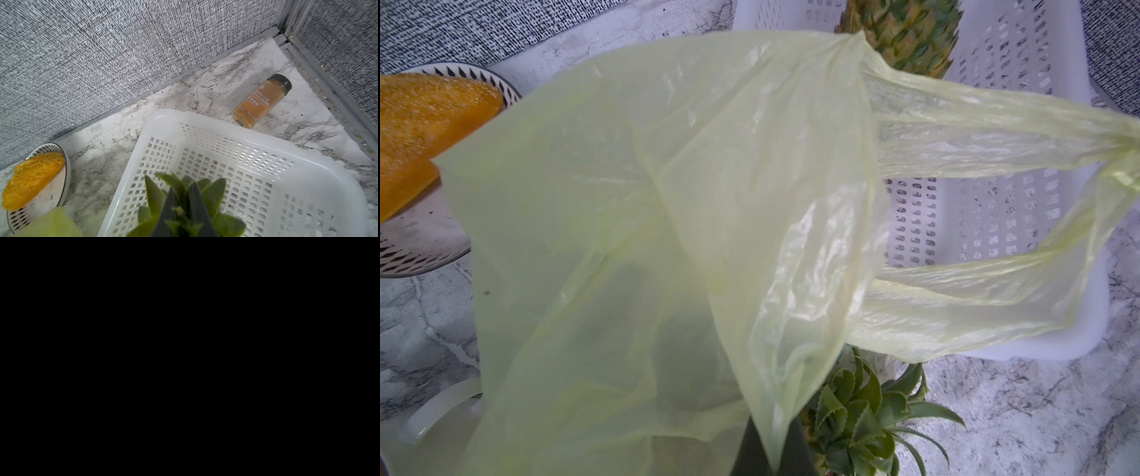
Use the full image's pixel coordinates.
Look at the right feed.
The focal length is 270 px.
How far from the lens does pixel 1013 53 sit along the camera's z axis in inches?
8.96

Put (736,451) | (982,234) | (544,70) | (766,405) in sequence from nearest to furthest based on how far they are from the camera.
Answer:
(766,405) < (736,451) < (982,234) < (544,70)

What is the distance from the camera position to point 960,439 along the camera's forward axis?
24.3cm

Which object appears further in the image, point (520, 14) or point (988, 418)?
point (520, 14)

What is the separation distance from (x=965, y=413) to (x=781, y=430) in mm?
276

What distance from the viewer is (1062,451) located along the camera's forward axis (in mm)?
244

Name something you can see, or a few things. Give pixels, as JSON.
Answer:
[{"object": "yellow-green plastic bag", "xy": [626, 207]}]

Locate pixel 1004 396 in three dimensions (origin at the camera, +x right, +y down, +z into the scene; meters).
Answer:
(0.224, 0.136, 0.251)

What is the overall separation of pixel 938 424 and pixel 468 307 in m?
0.45

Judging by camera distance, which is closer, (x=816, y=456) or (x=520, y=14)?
(x=816, y=456)

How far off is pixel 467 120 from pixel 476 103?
0.052 ft

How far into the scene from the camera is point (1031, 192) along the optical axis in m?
0.19

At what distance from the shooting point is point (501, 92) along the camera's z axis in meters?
0.26

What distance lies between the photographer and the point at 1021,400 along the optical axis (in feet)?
0.82

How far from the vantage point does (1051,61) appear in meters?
0.20

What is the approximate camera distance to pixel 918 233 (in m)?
0.27

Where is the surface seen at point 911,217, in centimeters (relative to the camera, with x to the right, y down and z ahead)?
(14.8, -2.4, 27.4)

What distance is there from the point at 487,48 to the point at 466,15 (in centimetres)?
5.0
